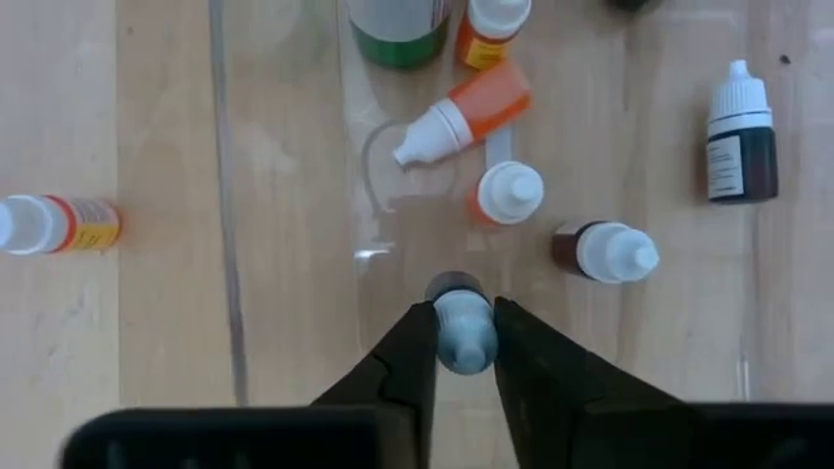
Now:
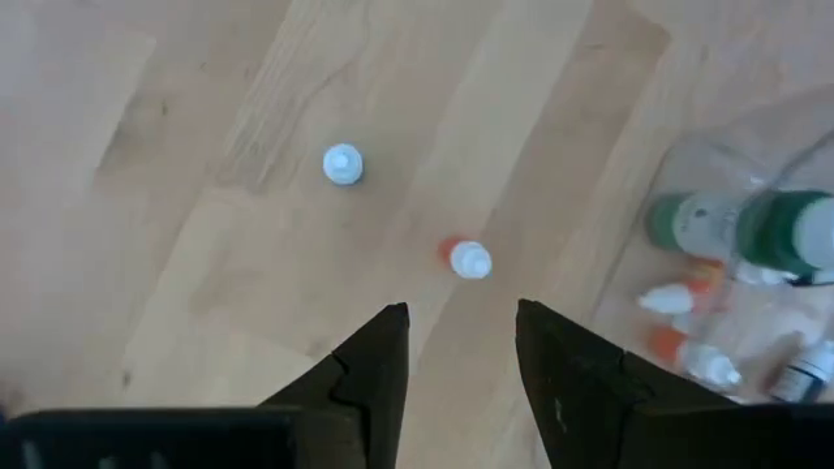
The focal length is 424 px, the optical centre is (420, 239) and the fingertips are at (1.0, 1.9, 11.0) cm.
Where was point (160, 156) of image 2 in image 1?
out of view
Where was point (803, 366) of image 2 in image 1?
[724, 127]
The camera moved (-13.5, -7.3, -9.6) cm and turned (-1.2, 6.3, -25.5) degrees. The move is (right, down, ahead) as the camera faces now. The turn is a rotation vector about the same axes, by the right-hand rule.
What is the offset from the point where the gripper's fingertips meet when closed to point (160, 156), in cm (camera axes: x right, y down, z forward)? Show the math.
Same point in image 1: out of view, so can't triangulate
Depth ≈ 20.3 cm
Right of the camera ≈ -12.6 cm
Down from the camera ≈ -4.0 cm
From the fingertips = (right, down, depth) - fingertips = (-12.6, -4.0, 20.3) - (1.0, 1.9, 11.0) = (-13.6, -5.9, 9.3) cm
If I closed now, would that point be between the fingertips? no
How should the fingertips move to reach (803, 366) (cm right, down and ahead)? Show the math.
Same point in image 1: (724, 127)
Lens distortion: small
With the camera's turn undone = (724, 127) rotated by (1.2, -6.3, 25.5) degrees = (679, 249)
Disparity in x = 679 - 803 = -124 px
Pixels from centre = 679 - 420 = 259 px
Depth = (focal length · move right - pixels from centre · move ahead) / disparity = (424 · (-13.5) - 259 · (-9.6)) / (-124) = (-5724 - (-2486.4)) / (-124) = -3237.6 / (-124) = 26.1 cm
Right of the camera ≈ 23.9 cm
Down from the camera ≈ 8.0 cm
From the fingertips = (right, down, depth) - fingertips = (23.9, 8.0, 26.1) - (1.0, 1.9, 11.0) = (22.9, 6.1, 15.1) cm
If I closed now, would that point be between the fingertips? no
